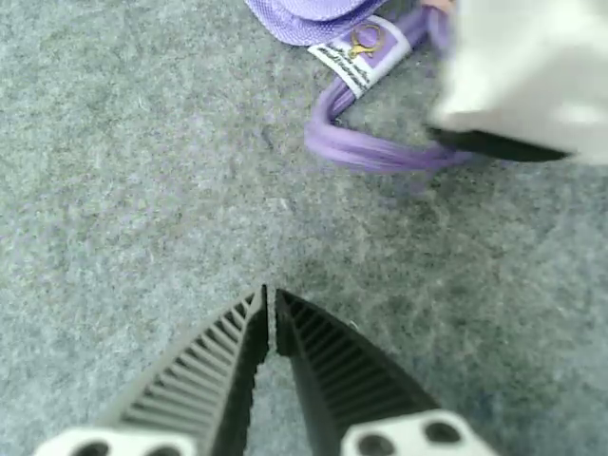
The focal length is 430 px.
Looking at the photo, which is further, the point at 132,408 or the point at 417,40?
the point at 417,40

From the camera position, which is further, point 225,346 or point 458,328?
point 458,328

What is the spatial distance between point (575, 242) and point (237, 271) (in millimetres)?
117

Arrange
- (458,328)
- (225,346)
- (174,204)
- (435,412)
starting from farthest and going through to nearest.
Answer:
(174,204) → (458,328) → (225,346) → (435,412)

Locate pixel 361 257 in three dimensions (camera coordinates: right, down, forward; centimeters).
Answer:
(2.1, 1.1, 15.4)

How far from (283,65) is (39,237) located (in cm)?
11.9

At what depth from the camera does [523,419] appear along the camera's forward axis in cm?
13.5

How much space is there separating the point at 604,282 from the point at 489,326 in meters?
0.04

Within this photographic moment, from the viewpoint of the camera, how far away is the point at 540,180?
153 millimetres

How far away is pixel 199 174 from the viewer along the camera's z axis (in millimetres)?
168

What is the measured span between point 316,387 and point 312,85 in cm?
12.3

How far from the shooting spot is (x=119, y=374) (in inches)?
6.00

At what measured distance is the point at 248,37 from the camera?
0.18 m

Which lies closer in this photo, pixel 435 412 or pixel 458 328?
pixel 435 412

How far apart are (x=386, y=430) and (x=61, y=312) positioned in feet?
0.45

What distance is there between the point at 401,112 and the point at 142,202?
106 millimetres

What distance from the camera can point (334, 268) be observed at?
154 millimetres

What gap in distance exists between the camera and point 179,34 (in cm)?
18.6

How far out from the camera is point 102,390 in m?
0.15

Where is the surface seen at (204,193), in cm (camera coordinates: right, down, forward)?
(-3.8, -1.4, 16.6)

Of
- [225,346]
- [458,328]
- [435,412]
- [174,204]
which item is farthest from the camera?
[174,204]

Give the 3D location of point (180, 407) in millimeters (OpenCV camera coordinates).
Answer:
(-23, 34, 82)

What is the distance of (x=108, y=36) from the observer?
0.622 feet
